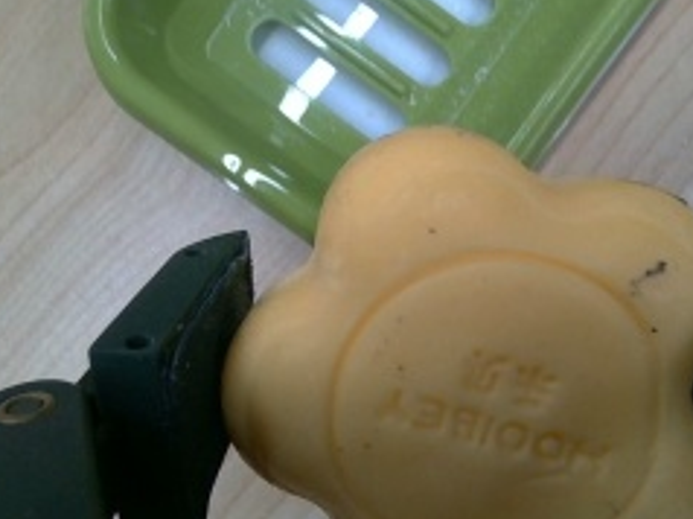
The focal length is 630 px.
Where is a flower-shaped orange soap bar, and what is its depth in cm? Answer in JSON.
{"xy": [464, 363], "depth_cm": 6.0}
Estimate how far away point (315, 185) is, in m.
0.133
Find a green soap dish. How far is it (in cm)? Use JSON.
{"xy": [292, 36], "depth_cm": 14.4}
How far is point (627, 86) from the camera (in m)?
0.157
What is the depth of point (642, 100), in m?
0.157
